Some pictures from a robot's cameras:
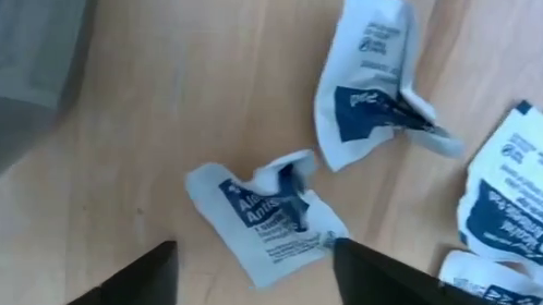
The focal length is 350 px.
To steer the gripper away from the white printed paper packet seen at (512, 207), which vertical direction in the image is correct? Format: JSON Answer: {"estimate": "down"}
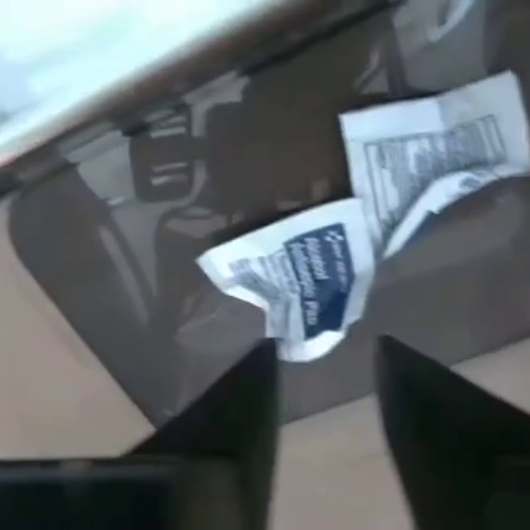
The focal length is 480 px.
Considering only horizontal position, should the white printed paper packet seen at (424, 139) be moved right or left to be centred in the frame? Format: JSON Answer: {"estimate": "left"}
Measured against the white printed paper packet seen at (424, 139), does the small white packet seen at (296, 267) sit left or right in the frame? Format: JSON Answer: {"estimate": "left"}
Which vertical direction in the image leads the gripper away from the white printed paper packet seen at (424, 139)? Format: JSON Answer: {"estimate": "down"}
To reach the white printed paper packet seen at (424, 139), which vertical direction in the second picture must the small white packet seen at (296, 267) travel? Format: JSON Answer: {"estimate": "up"}
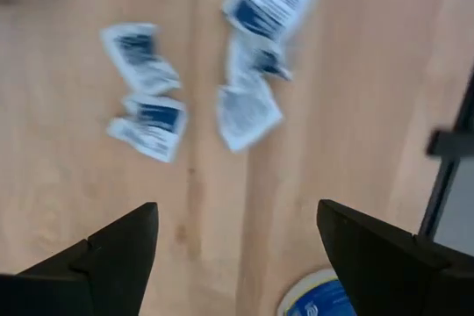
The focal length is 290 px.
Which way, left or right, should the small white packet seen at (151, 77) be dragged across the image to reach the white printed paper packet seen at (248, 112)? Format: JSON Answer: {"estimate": "right"}
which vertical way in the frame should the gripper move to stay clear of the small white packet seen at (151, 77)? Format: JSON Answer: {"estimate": "down"}
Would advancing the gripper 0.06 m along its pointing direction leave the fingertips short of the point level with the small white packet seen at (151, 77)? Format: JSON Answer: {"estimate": true}
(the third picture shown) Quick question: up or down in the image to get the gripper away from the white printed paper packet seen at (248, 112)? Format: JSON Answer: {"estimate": "down"}
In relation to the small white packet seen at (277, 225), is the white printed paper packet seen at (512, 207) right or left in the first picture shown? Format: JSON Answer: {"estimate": "right"}
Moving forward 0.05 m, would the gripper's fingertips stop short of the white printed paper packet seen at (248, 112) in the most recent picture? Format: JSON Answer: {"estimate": true}
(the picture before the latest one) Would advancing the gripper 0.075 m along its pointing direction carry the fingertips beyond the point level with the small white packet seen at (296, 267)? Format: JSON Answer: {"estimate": true}
